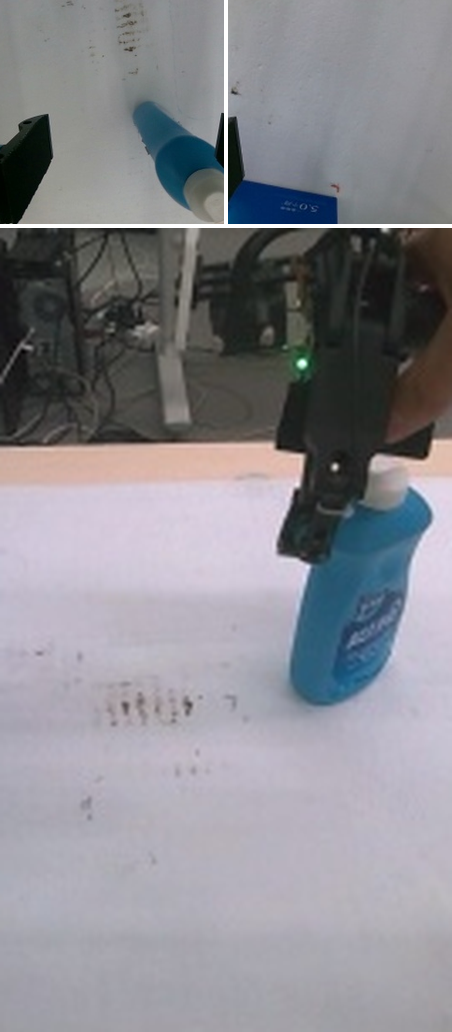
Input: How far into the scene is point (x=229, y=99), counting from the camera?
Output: 24.9 centimeters
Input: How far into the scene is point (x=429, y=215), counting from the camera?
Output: 27.9 centimeters
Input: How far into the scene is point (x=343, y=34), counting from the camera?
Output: 24.1 centimeters
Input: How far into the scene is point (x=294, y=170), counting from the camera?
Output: 26.4 centimeters
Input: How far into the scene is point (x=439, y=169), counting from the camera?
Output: 26.9 centimeters
